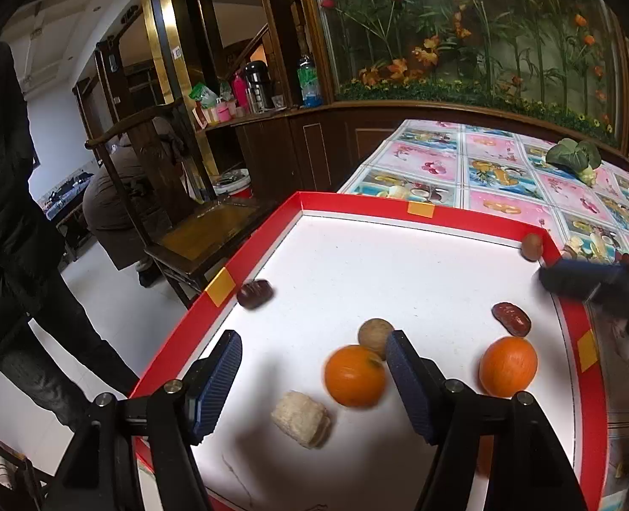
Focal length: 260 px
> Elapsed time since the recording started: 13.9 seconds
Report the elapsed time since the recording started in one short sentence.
The elapsed time is 13.9 seconds.
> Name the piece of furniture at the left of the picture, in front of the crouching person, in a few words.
A dark wooden chair
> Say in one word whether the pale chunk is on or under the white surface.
On
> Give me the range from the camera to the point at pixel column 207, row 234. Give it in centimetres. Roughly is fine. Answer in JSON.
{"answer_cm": 88}
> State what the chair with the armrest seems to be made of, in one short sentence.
It seems to be made of wood.
